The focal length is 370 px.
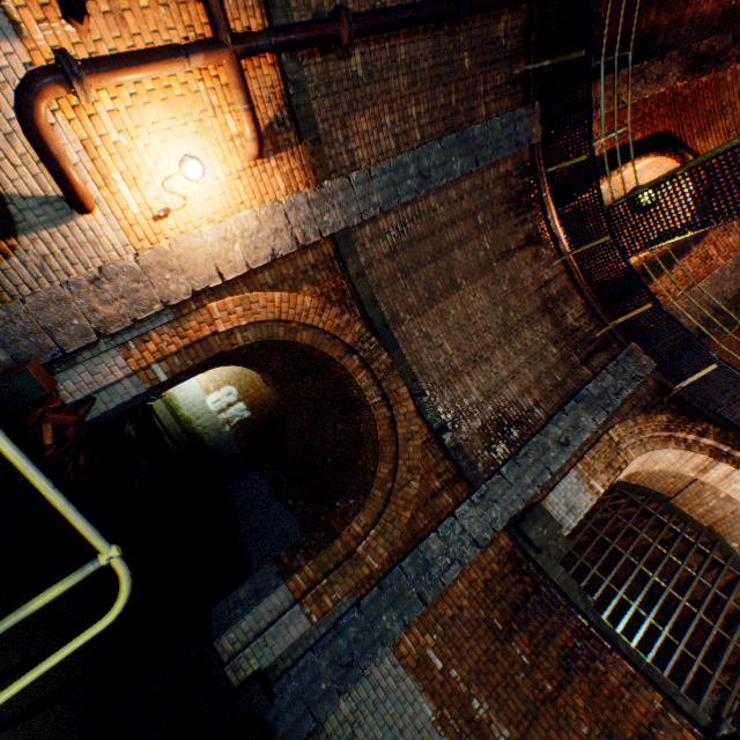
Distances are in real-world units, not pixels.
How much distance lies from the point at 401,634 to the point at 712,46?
13.0 m

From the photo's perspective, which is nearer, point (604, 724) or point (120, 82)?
point (120, 82)

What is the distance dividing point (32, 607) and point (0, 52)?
14.7 feet

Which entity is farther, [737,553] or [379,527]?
[737,553]

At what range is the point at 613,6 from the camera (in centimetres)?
729

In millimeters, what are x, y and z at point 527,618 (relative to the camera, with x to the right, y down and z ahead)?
(2363, 3713, 5539)

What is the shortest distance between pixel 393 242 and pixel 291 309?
2.20 m

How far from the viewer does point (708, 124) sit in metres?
8.64

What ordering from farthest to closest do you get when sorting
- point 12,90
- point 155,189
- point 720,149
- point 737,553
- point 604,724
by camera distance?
point 737,553, point 720,149, point 604,724, point 155,189, point 12,90

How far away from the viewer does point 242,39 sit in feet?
12.8

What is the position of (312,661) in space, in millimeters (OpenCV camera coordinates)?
(-744, 3797, 4812)

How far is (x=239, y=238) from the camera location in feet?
15.7

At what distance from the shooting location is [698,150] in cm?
881

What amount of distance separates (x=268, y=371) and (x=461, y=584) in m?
11.1

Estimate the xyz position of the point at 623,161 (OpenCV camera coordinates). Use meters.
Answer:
(5.91, -4.86, 8.62)

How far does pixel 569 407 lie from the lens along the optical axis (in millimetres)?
7141

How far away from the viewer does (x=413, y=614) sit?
5.24 metres

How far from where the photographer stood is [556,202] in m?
7.91

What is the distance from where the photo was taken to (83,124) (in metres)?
3.73

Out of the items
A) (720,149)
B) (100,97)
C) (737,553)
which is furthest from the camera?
(737,553)

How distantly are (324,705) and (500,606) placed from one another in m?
2.78

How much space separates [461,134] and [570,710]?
8765 mm

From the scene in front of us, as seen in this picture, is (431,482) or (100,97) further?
(431,482)
